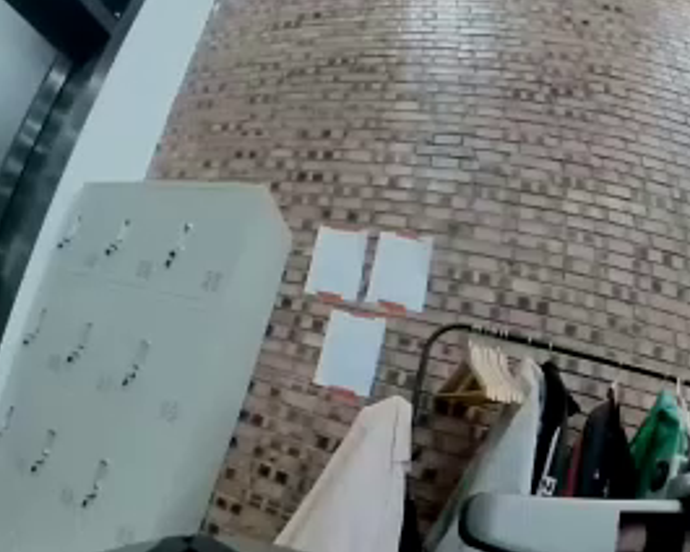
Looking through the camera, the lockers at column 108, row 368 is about 119 cm away.
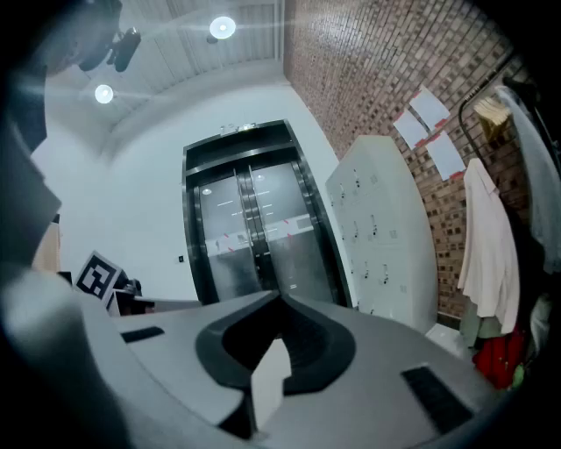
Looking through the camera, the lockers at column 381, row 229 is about 95 cm away.
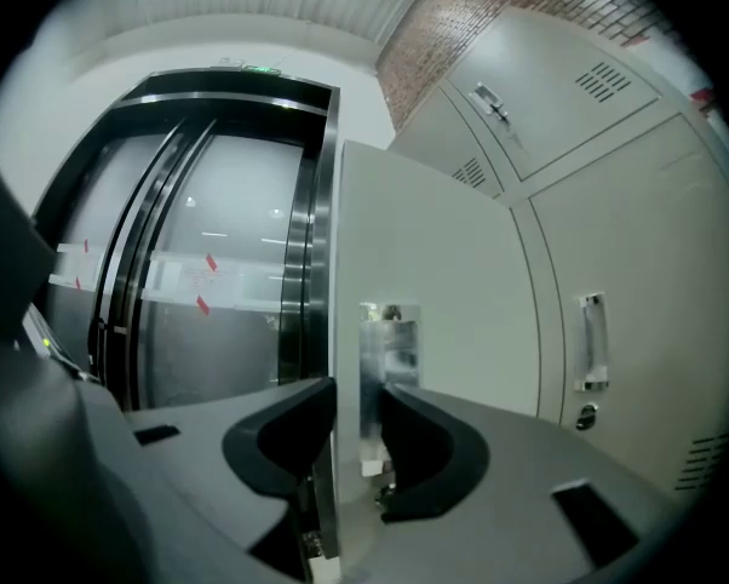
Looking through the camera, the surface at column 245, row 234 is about 82 cm away.
